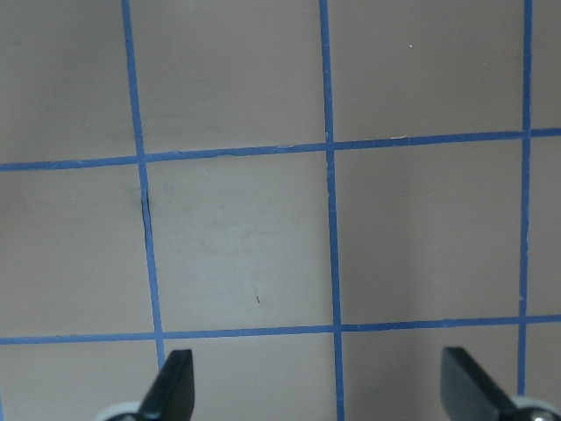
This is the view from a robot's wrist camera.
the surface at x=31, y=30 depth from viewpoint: 50.4 cm
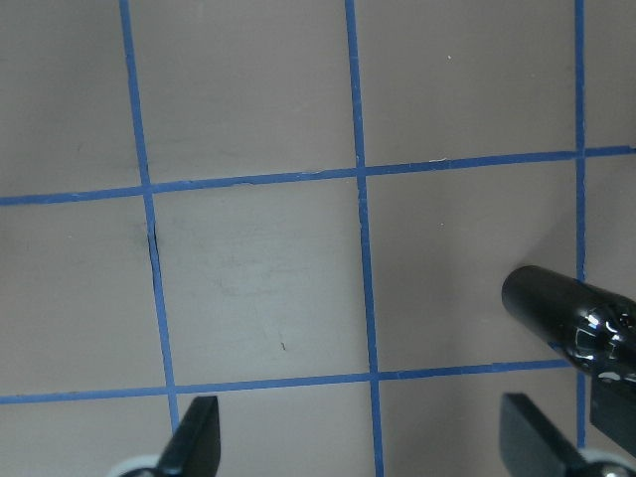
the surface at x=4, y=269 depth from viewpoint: 53.2 cm
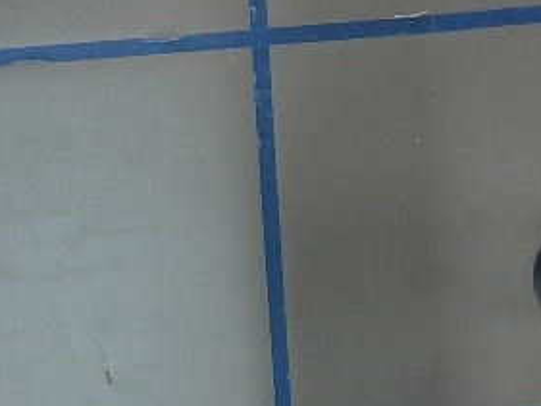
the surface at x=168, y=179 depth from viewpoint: 51.6 cm
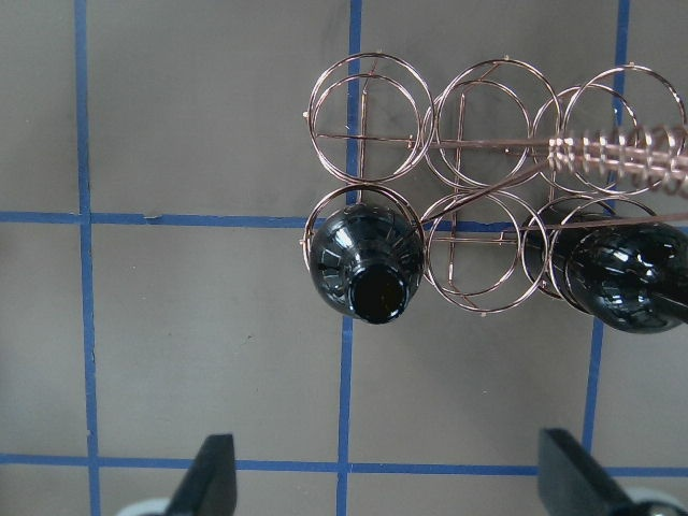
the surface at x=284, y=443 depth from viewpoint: 48.4 cm
